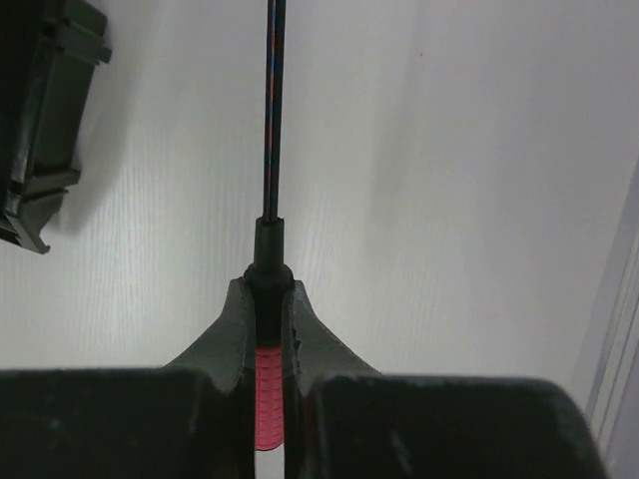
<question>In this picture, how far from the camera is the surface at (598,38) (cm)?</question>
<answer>32.4</answer>
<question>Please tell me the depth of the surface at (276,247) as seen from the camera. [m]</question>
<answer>0.130</answer>
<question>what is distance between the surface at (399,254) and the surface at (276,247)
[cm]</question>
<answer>22.9</answer>
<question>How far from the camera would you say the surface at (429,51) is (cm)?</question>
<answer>31.4</answer>
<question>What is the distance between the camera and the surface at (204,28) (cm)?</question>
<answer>29.4</answer>
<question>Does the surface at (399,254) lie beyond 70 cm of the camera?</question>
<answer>no</answer>
